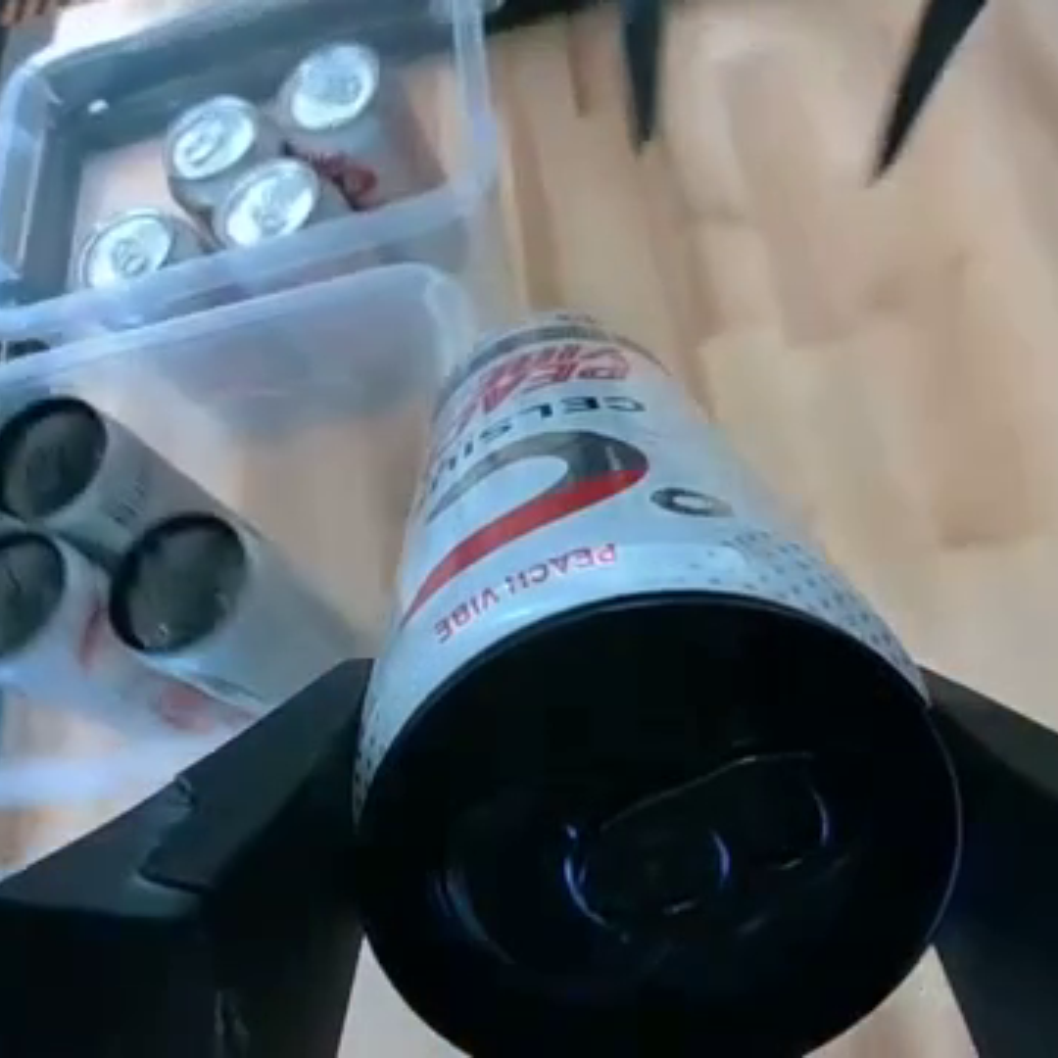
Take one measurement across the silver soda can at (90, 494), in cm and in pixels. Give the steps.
Physical size ≈ 4.8 cm
Edge pixels: (64, 536), (131, 432)
Size in pixels = √((131 - 64)² + (536 - 432)²) = 124 px
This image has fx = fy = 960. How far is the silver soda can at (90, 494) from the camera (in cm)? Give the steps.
Depth = focal length · physical size / size in pixels = 960 · 4.8 / 124 = 37.2 cm
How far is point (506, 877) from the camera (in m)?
0.08
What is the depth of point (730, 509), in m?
0.10
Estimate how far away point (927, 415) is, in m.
0.47
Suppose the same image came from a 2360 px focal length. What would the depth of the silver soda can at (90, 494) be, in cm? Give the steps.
Depth = focal length · physical size / size in pixels = 2360 · 4.8 / 124 = 91.4 cm
